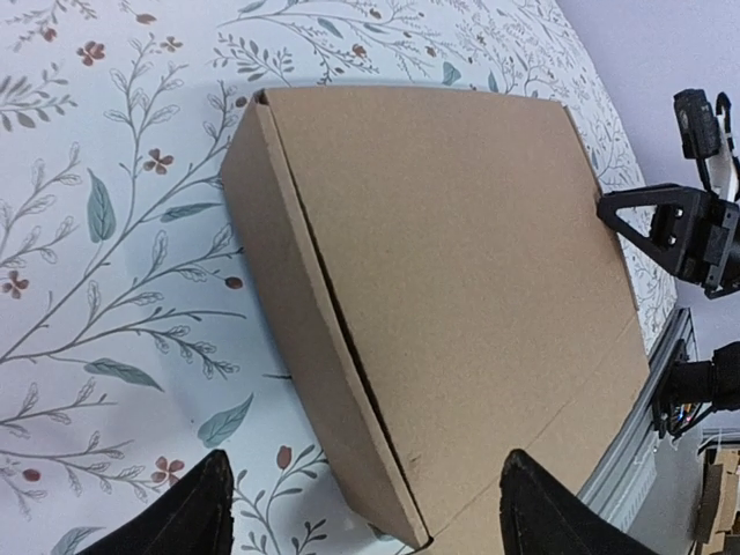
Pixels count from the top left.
> Which one is closer up, pixel (127, 231) or pixel (539, 249)?
pixel (127, 231)
> How far off is pixel (656, 236) from whoever took this picture?
9.9 inches
> what depth is pixel (409, 102) at
6.9 inches
> Give me the range from the camera to pixel (172, 478).
5.5 inches
> What's the 3D distance pixel (494, 230) to pixel (539, 249)?
1.5 inches
> Q: distance between pixel (656, 236) and pixel (127, 231)?
13.7 inches
